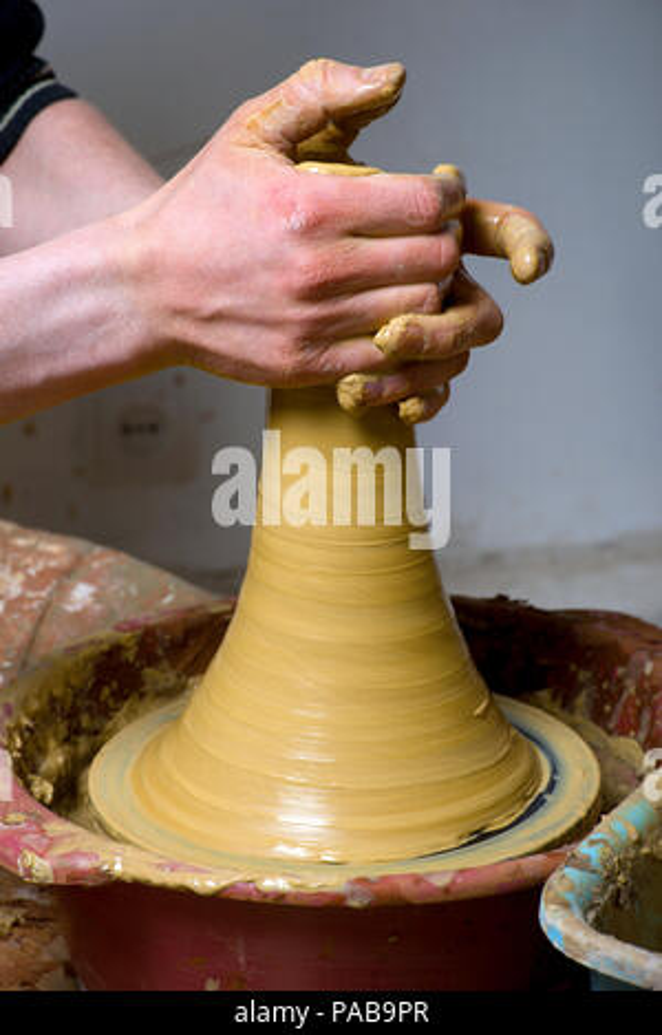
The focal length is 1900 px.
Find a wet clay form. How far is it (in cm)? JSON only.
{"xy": [340, 691], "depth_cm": 76.8}
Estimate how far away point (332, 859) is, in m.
0.73
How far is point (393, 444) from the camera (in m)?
0.77
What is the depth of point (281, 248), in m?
0.72
